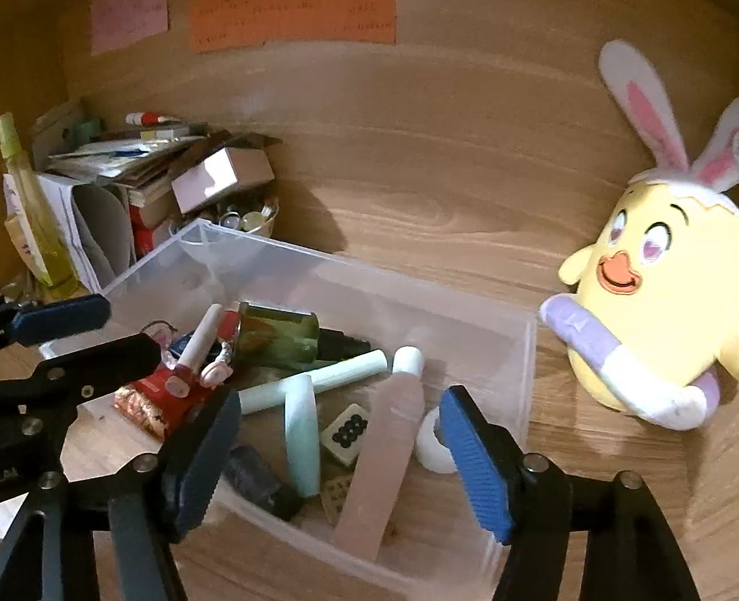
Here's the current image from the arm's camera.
the spot at pixel (x=95, y=67) z distance from camera	27.6 cm
farther from camera (the spot at pixel (x=171, y=283) vs the spot at pixel (x=121, y=376))	the spot at pixel (x=171, y=283)
distance camera to the spot at pixel (x=186, y=165)	25.7 cm
distance camera to the spot at pixel (x=372, y=335)	25.4 cm
nearest pick (the spot at pixel (x=122, y=161), the spot at pixel (x=235, y=117))	the spot at pixel (x=122, y=161)
